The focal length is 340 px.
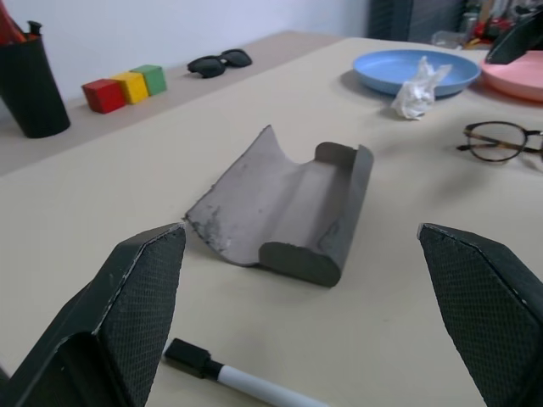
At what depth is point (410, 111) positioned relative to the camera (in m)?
0.421

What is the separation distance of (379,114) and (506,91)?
19.0cm

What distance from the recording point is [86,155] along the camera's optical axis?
0.408m

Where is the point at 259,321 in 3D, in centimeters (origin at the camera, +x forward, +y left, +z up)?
(20.4, 0.7, -7.0)

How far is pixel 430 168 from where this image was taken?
0.331m

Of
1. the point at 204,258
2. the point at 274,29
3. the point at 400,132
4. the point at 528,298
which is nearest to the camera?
the point at 528,298

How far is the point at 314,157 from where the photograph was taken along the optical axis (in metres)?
0.346

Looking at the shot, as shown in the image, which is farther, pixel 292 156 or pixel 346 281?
pixel 292 156

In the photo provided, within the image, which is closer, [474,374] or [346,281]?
[474,374]

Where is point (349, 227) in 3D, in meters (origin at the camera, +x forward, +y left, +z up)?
(0.242, -0.057, -0.015)

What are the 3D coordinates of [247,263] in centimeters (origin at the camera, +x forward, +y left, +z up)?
(24.3, 1.7, -4.1)

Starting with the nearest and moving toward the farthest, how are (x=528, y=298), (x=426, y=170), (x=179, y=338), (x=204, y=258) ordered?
(x=528, y=298) → (x=179, y=338) → (x=204, y=258) → (x=426, y=170)

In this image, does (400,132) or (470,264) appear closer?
(470,264)

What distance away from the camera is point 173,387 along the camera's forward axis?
0.174m

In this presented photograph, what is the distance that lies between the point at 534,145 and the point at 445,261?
36.4 cm

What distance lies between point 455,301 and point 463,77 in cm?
53.6

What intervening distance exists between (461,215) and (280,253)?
15.8 cm

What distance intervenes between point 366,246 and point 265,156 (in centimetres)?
13.9

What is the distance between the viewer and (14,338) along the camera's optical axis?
206 mm

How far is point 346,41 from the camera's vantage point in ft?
2.547

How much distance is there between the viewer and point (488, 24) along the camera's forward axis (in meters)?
1.286

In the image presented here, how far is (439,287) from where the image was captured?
9.2 cm
